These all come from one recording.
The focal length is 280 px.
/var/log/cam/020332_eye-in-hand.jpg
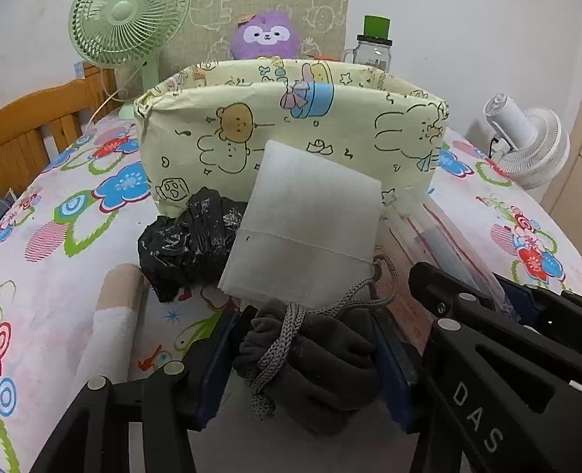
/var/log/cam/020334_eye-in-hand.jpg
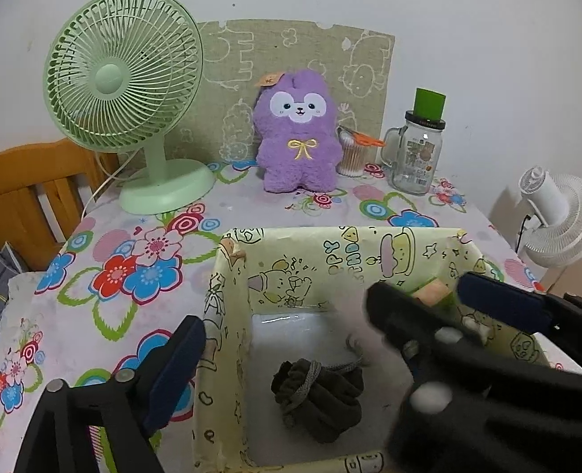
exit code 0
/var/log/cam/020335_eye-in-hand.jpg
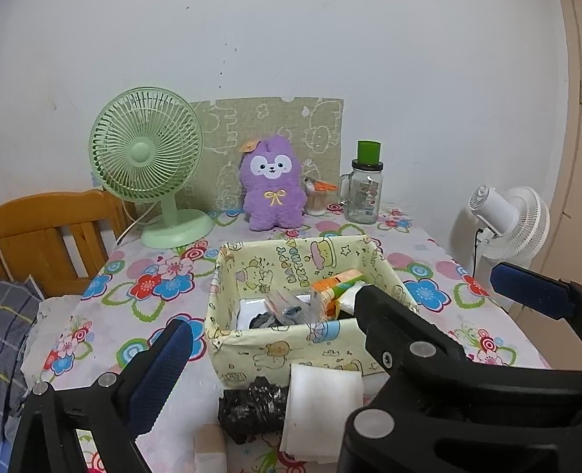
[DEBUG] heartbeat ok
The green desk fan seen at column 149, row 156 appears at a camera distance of 16 inches.
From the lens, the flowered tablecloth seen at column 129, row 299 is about 15 inches away.
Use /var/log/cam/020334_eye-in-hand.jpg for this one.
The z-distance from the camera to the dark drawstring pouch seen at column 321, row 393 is 6 inches.
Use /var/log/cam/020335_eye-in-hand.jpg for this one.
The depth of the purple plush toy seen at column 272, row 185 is 23 inches.
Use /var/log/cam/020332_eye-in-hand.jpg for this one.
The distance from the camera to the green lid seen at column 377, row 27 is 16 inches.
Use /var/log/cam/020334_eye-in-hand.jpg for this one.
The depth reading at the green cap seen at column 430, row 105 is 14 inches.
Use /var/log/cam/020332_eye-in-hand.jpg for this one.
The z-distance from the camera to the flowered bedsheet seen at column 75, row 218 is 8 inches.
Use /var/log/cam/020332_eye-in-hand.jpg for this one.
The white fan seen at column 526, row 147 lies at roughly 20 inches from the camera.
